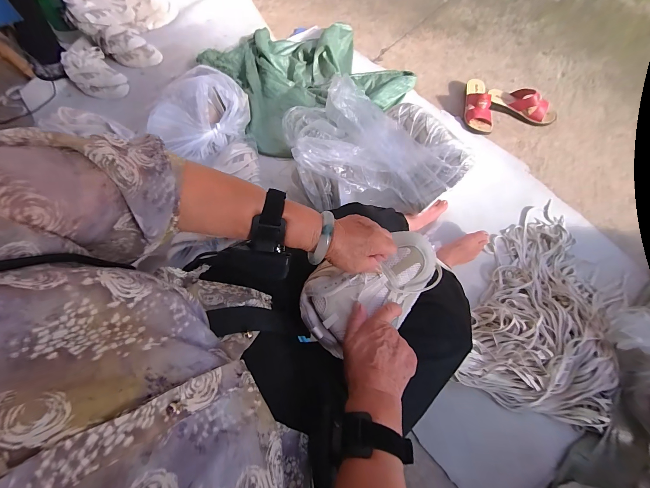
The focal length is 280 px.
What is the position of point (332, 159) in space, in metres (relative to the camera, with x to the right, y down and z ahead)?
(0.020, -0.227, 0.760)

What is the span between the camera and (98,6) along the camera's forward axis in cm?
107.7

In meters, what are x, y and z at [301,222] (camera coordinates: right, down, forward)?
(-0.026, -0.024, 0.316)

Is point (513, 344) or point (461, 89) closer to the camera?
point (513, 344)

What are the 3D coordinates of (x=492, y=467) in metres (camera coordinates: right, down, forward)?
(0.384, 0.511, 0.647)

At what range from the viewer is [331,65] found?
1077 mm

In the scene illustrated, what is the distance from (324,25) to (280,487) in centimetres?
155.9

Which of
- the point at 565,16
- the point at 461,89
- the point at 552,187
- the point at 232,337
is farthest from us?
the point at 565,16

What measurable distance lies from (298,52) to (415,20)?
53.1 cm

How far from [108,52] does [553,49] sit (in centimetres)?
182.1

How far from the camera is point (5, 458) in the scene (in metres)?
0.121

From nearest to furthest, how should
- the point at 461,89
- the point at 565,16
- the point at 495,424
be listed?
the point at 495,424 < the point at 461,89 < the point at 565,16

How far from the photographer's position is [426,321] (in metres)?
0.442

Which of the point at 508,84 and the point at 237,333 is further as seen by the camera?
the point at 508,84

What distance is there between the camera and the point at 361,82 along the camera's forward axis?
106.0cm

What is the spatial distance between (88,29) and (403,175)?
4.403ft

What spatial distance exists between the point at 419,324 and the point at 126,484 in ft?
1.242

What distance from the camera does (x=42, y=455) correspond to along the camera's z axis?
0.130 metres

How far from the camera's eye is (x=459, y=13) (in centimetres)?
123.1

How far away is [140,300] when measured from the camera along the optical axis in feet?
0.659

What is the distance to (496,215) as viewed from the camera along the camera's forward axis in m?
0.879

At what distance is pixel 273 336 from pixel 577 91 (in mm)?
1418

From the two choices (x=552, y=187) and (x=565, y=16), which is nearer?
(x=552, y=187)
